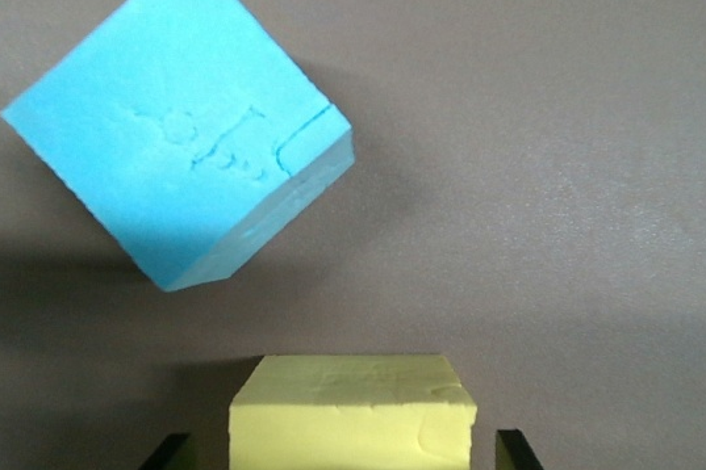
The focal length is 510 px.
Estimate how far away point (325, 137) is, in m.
0.12
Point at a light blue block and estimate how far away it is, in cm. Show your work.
Position in the image: (180, 120)
Edges: (93, 214), (279, 46)
Size in the image = sqrt((279 - 93)**2 + (214 - 46)**2) = 251 px
Physical size ~ 6.1 cm
Distance = focal length * physical size / size in the image = 510 * 6.1 / 251 = 12.4 cm
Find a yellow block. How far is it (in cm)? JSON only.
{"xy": [347, 443], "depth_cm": 12.4}
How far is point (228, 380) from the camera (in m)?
0.18
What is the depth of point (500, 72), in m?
0.18
